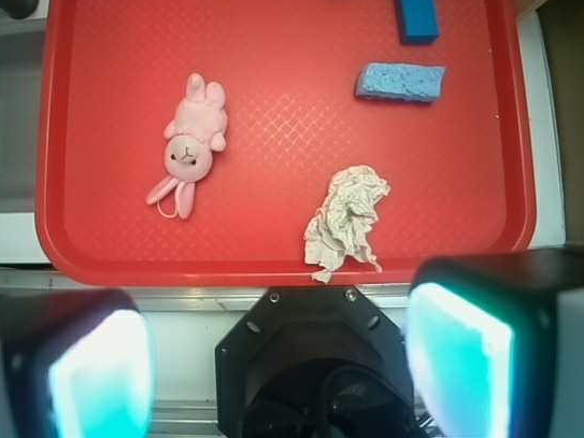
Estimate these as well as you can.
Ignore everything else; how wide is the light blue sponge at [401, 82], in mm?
29 millimetres
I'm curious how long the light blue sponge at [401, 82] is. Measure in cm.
6.7 centimetres
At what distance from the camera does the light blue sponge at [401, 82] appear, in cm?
28.4 centimetres
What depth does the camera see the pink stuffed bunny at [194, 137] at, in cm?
27.9 centimetres
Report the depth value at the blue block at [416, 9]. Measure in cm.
29.6 centimetres
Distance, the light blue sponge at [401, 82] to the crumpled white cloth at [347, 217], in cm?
11.8 centimetres
